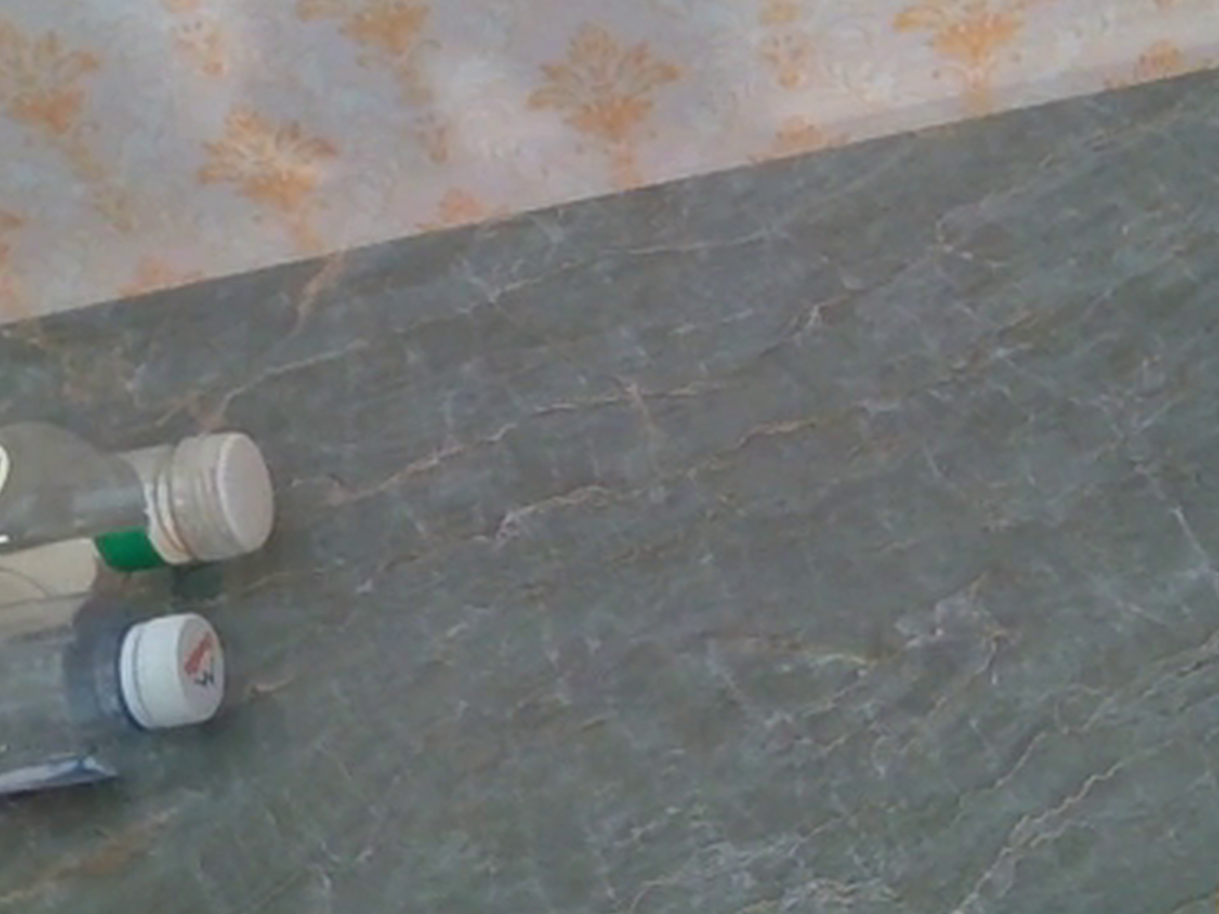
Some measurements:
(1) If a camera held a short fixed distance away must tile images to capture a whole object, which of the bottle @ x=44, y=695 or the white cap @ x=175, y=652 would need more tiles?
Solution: The bottle.
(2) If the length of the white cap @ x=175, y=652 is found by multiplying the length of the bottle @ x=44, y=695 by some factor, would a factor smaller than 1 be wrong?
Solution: No.
